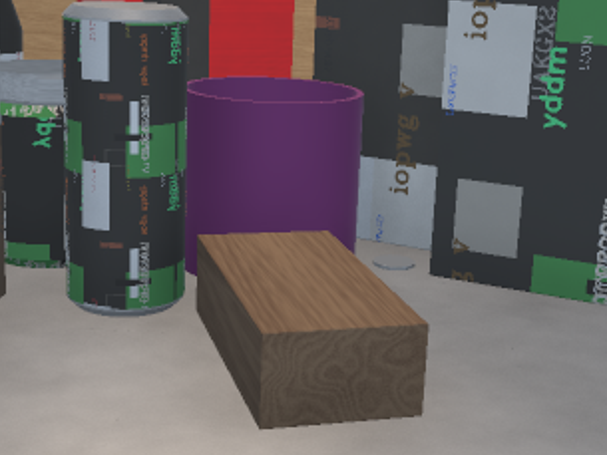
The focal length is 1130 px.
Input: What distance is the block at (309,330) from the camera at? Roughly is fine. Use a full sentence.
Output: The depth at the block at (309,330) is 389mm.
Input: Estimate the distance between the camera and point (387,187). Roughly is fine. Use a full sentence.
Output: Measured from the camera, point (387,187) is 626mm away.
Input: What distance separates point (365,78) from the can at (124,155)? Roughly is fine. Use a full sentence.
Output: Between point (365,78) and the can at (124,155), the distance is 186mm.
